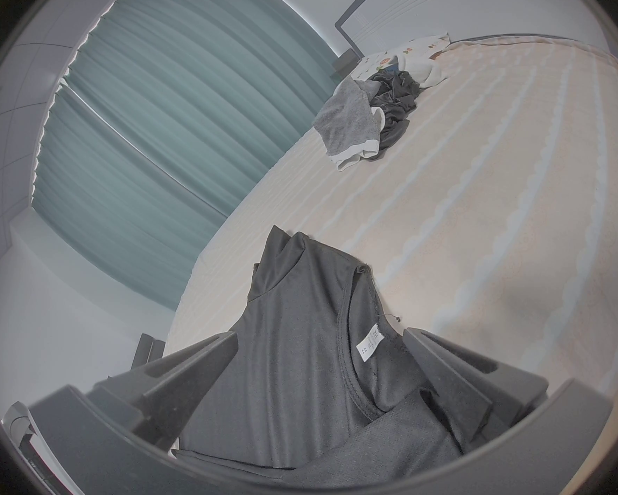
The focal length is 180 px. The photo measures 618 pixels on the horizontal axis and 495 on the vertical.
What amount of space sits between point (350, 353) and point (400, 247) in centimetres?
12.7

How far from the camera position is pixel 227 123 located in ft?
3.855

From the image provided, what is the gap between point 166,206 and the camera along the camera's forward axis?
1.398 m

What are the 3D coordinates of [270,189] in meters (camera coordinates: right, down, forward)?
(-0.176, -0.264, 0.797)

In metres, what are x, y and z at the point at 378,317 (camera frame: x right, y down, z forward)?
(0.064, 0.065, 0.154)

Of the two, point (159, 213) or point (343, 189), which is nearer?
point (343, 189)

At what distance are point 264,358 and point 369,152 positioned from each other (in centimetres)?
39.9

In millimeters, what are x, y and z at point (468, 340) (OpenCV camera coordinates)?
(123, 73, 101)

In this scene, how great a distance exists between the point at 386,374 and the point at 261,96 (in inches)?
66.45

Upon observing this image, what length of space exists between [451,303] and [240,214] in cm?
102.4

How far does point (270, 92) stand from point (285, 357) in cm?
166.2

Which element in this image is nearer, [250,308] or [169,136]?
[250,308]

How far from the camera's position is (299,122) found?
1.324m

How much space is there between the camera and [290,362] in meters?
0.206

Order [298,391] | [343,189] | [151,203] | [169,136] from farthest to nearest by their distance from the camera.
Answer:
[151,203], [169,136], [343,189], [298,391]

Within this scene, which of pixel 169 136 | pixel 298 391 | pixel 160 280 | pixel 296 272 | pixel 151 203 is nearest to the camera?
pixel 298 391

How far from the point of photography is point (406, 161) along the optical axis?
25.7 centimetres

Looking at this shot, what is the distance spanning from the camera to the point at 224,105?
1094 millimetres

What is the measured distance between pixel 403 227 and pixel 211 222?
69.34 inches

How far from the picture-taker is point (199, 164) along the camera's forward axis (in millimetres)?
1289

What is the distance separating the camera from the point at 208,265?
35.93 inches

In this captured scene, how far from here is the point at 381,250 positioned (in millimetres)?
210

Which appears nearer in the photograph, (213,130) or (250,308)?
(250,308)
